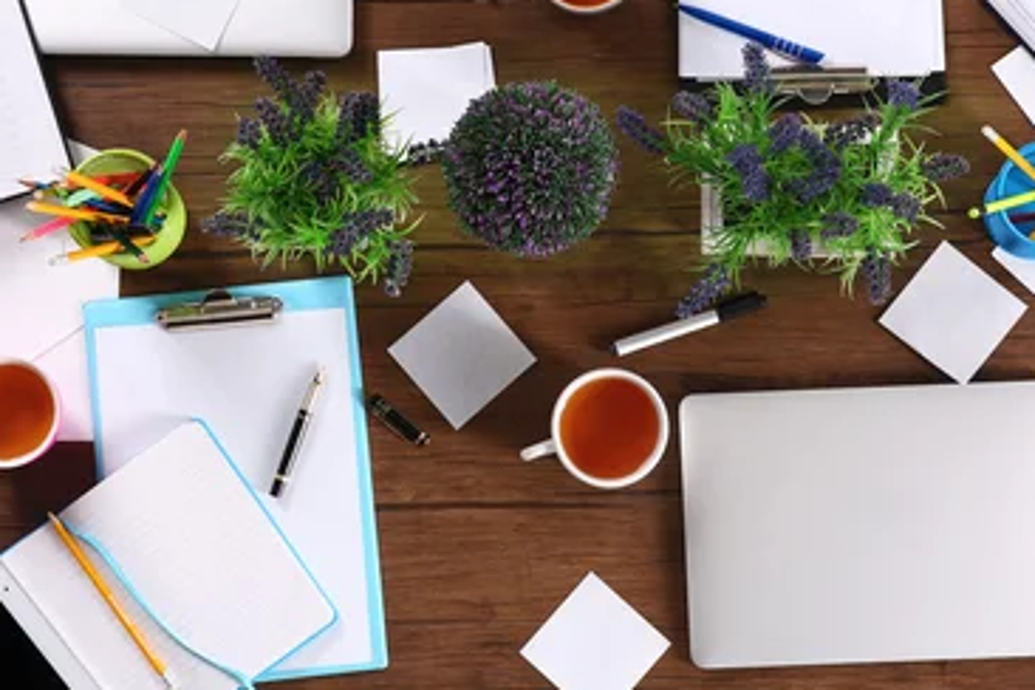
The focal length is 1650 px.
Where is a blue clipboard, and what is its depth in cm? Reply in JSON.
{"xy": [360, 431], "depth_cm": 134.8}
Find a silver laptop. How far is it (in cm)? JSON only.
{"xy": [880, 524], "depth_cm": 133.3}
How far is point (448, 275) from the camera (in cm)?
135.9
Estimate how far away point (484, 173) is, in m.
1.158
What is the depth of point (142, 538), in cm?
132.6
